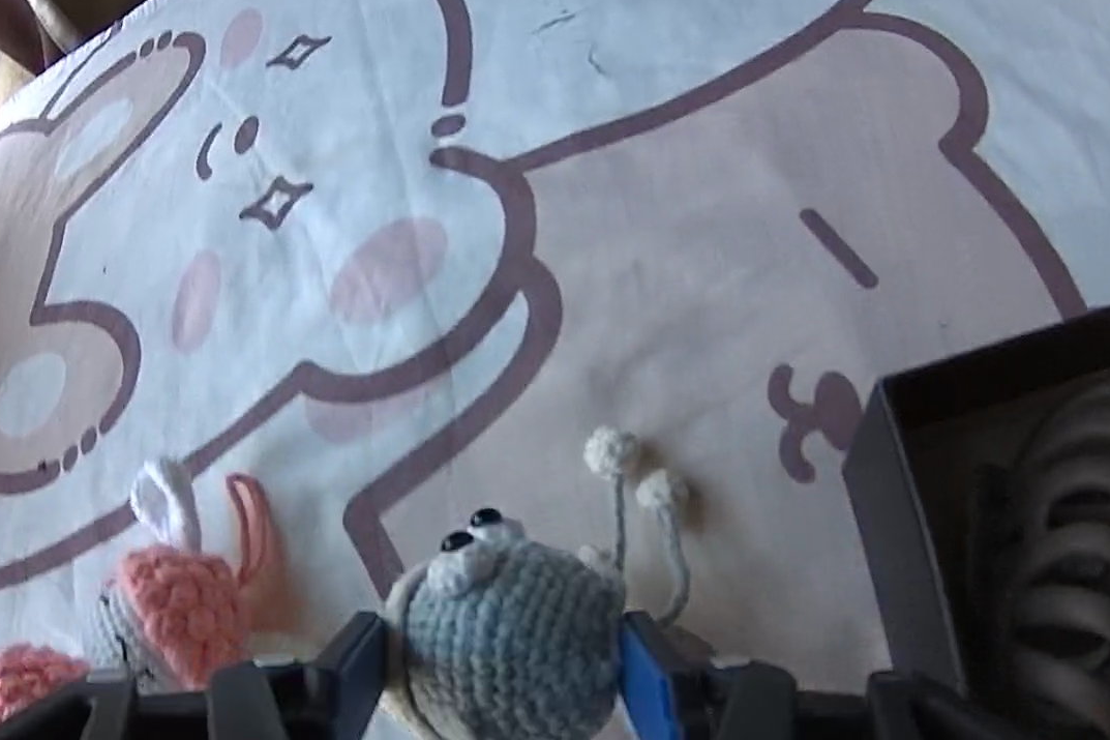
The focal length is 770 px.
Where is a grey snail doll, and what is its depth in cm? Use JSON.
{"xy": [505, 625], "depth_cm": 12.7}
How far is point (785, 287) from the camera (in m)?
0.223
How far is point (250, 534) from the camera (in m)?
0.247
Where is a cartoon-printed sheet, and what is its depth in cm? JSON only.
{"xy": [684, 116], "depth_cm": 25.5}
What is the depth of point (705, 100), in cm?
25.5
